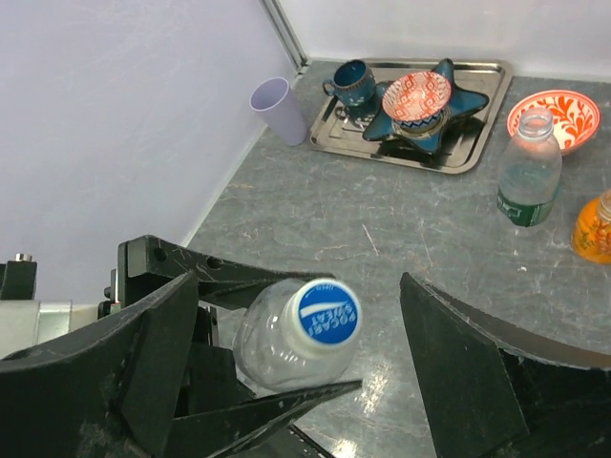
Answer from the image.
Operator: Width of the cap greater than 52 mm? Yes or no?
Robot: No
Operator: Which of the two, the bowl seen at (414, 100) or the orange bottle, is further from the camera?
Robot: The bowl
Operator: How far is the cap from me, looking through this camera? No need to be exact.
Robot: ~150 mm
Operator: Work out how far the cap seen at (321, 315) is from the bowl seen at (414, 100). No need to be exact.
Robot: ~644 mm
